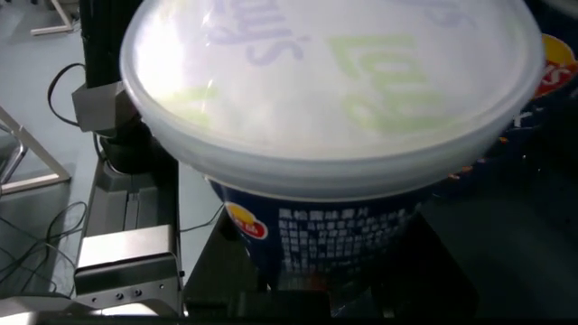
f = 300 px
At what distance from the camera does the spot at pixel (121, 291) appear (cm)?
42.7
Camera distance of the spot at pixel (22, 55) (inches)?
92.6
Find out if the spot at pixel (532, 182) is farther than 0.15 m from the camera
Yes.
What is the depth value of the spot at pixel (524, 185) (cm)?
33.7
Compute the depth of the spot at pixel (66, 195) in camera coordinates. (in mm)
1446
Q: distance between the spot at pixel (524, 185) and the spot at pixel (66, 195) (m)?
1.758
